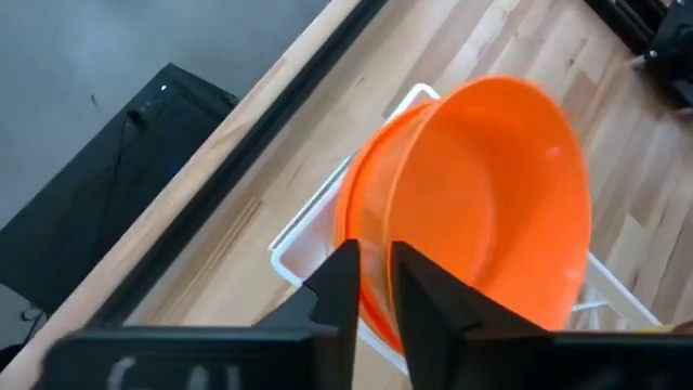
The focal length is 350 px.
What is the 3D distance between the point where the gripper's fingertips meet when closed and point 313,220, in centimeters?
8.1

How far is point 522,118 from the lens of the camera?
168 millimetres

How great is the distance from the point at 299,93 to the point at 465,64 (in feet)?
0.671

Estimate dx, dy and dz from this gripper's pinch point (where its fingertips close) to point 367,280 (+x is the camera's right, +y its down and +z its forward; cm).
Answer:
(-0.4, 1.0, 1.4)

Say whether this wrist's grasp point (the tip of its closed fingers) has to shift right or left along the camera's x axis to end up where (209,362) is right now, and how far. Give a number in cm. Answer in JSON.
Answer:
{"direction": "left", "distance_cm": 2.4}

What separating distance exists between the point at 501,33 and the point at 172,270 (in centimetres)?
45.5

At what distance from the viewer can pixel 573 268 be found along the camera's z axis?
0.173 m

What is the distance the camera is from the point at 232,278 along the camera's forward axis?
31.6cm

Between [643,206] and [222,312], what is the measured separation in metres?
0.549

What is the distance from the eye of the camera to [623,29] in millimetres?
488

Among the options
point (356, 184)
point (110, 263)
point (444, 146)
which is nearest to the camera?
point (356, 184)

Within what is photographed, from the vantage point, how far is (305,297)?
0.069m

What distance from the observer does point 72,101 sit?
103.2 cm

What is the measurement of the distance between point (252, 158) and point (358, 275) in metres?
0.271

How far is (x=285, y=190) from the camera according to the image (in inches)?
13.30

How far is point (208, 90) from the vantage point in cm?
66.1

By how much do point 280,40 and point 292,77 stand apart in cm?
98.7

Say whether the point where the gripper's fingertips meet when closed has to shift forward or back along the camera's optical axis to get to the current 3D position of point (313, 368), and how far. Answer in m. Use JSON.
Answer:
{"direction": "back", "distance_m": 0.074}

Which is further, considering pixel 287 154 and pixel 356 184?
pixel 287 154

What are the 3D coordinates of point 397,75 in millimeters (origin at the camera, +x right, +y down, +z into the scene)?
(53, -135, 385)

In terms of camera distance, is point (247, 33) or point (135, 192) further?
point (247, 33)

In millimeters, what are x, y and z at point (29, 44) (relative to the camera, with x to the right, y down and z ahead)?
(-937, -450, 1019)

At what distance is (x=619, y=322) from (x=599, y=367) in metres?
0.538

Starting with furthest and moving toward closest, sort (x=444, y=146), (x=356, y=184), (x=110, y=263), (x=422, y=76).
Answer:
(x=422, y=76) > (x=110, y=263) > (x=444, y=146) > (x=356, y=184)

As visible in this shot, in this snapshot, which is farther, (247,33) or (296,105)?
(247,33)

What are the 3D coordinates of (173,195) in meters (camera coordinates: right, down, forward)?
(-0.153, -0.003, 0.304)

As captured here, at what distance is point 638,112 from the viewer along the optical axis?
490 millimetres
